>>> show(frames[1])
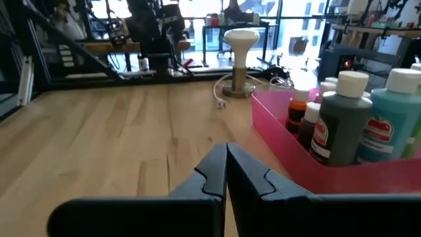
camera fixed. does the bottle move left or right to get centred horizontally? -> Left
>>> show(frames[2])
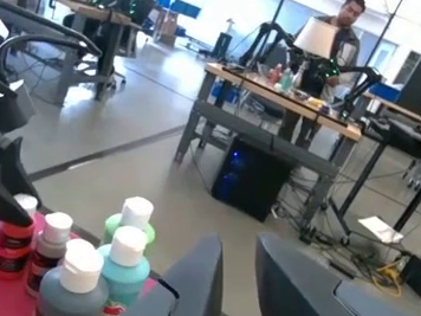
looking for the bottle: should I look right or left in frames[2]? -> Left
